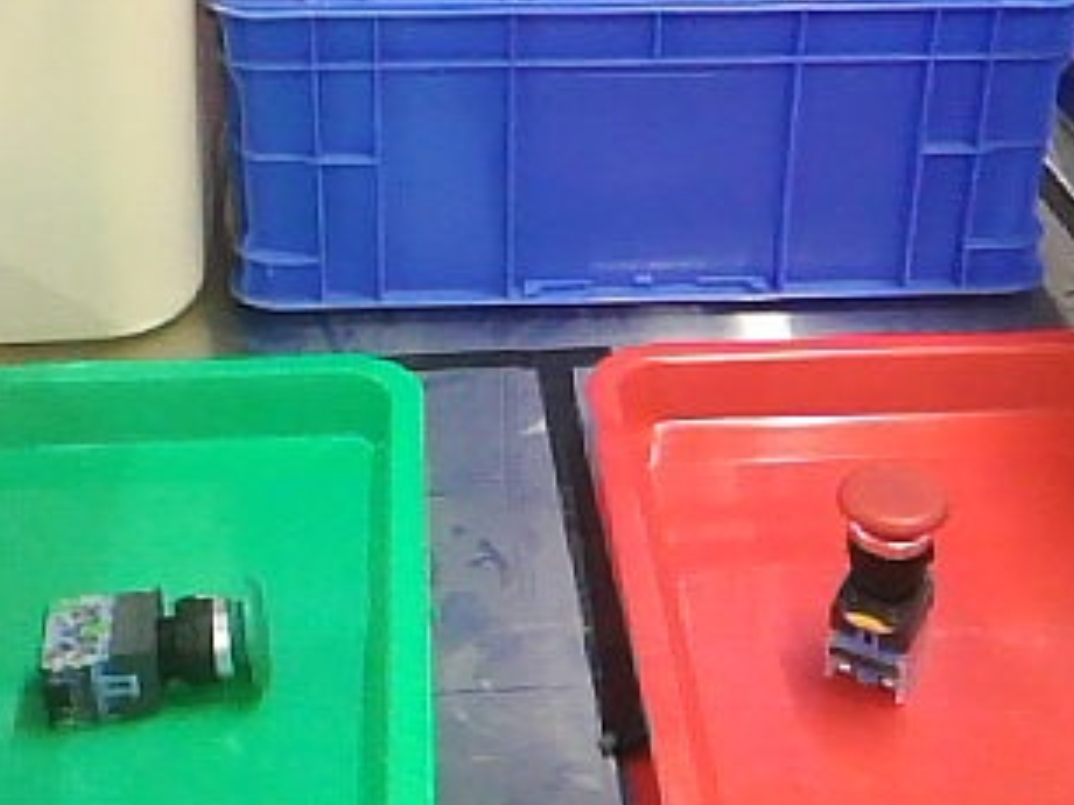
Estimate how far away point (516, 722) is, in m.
0.617
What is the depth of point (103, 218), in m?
0.802
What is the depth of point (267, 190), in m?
0.844
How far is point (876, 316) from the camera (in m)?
0.875
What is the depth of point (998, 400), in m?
0.783
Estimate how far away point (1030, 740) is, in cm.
60.8
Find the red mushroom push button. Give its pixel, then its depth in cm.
(890, 512), 59.7 cm
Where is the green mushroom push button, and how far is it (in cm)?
(99, 652), 60.7 cm
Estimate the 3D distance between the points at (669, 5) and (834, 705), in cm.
33.3
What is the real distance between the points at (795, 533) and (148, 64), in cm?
35.2
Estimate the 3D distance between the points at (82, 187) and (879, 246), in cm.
39.0
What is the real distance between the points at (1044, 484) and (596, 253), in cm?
24.4
